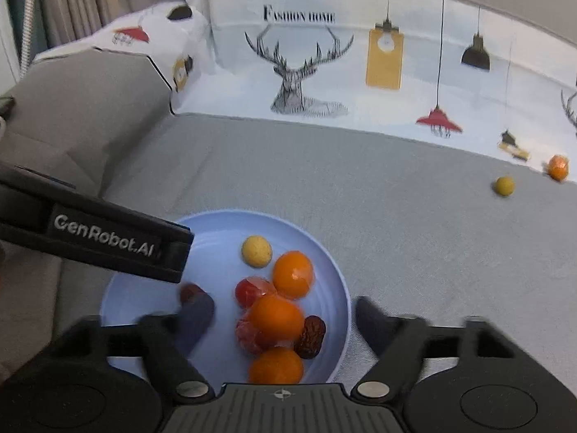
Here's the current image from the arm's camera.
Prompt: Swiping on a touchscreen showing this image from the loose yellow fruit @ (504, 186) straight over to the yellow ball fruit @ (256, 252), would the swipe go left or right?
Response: left

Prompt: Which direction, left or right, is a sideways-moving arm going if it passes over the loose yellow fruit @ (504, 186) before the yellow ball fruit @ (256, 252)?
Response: left

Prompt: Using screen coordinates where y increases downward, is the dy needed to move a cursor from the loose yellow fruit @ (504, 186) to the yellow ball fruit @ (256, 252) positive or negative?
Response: positive

